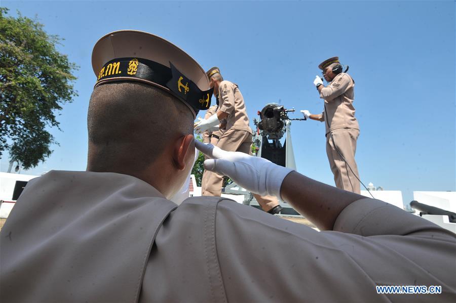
Need depth of the naval officer standing at (230, 134) from the camera.
Approximately 3.59 m.

what depth is the officer wearing headset at (338, 123) at
Approximately 3.27 m.

Not the pixel distance, the real one: how far is the naval officer standing at (230, 134) from the khaki uniform trousers at (217, 179)?
Approximately 0.58 m.

Which sits in front relative to the camera, point (148, 147) or the uniform sleeve at (226, 97)?
Point (148, 147).

Could you estimate how far the khaki uniform trousers at (217, 179) is from the camera?
Approximately 3.31 m.

